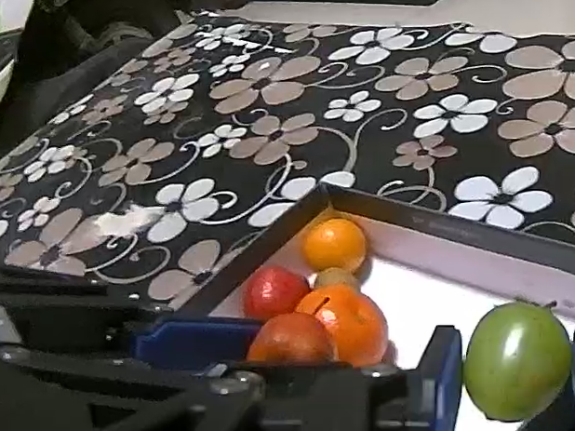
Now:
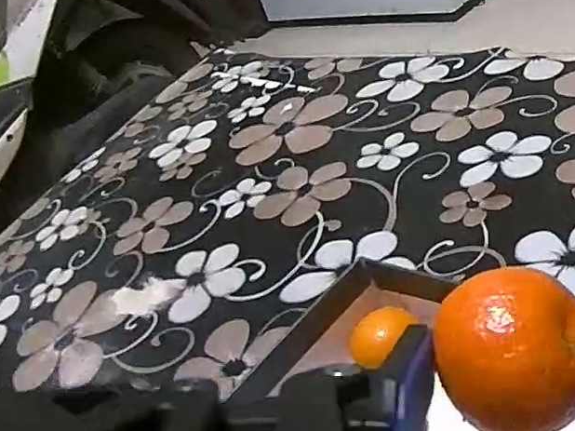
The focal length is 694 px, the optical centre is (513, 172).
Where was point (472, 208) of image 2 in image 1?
[422, 156]
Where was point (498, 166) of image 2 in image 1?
[448, 122]
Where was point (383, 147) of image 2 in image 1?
[349, 102]
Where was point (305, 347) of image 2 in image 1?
[264, 258]
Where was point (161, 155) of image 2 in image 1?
[146, 103]
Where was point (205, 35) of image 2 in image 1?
[187, 2]
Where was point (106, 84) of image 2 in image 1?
[90, 42]
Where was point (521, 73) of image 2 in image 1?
[478, 45]
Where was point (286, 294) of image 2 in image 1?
[254, 220]
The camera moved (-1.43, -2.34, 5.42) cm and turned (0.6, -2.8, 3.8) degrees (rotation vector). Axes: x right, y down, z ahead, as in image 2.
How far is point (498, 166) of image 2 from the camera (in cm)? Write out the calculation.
In image 1: (448, 122)
Lens distortion: small
Corrected for the turn = (448, 122) rotated by (-0.6, 2.8, -3.8) degrees = (479, 133)
Shift in y = 133 − 166 = -33 px
Pixels from centre = 133 − 172 = -39 px
Depth = (focal length × move down − pixels from centre × move ahead) / shift = (694 × (-2.34) − (-39) × 5.42) / (-33) = (-1623.96 − (-211.38)) / (-33) = -1412.58 / (-33) = 42.8 cm
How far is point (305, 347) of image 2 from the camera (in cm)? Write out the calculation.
In image 1: (264, 258)
Lens distortion: too large to triangulate
Depth by eye ≈ 28.1 cm
